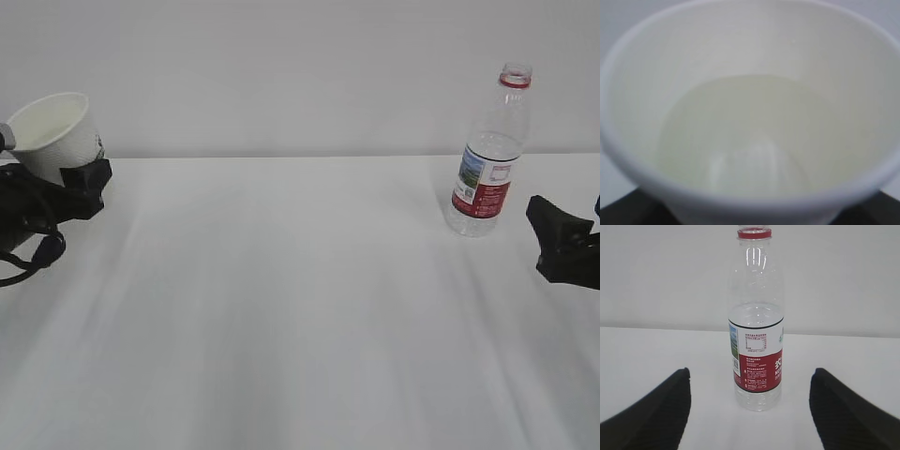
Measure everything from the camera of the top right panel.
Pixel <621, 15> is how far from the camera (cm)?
26.9 cm
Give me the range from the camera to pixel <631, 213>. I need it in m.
0.065 m
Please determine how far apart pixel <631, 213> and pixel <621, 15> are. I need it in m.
0.270 m
